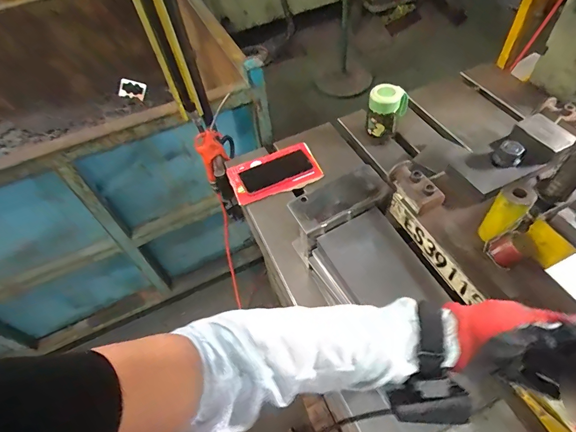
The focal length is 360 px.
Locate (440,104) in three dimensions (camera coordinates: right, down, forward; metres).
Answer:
(0.390, -0.285, 0.920)

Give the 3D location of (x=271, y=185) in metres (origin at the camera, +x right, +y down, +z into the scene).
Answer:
(-0.036, -0.066, 0.785)

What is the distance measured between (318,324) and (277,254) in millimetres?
534

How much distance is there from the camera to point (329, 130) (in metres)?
0.923

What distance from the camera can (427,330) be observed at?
33.7cm

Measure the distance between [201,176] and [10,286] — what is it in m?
0.753

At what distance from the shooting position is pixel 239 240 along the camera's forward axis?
1602 millimetres

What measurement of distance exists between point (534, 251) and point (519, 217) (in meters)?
0.057

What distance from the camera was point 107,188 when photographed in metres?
1.125

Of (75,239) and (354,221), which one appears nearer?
(354,221)

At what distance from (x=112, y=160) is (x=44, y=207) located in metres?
0.246

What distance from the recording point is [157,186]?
4.007 feet

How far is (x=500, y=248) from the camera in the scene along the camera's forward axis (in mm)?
490

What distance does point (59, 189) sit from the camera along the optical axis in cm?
102.9

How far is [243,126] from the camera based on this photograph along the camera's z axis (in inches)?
49.94

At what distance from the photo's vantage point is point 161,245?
1.443 metres

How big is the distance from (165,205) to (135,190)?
0.129m

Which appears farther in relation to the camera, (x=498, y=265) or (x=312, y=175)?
(x=312, y=175)

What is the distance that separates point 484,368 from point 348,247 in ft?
0.905

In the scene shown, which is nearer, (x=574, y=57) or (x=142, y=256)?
(x=574, y=57)

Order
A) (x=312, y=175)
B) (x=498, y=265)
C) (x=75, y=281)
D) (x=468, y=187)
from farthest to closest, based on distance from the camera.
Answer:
(x=75, y=281) → (x=312, y=175) → (x=468, y=187) → (x=498, y=265)

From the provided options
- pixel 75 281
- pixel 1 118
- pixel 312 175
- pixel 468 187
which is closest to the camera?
pixel 468 187

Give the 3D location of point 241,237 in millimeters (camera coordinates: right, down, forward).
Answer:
(-207, 96, 1588)
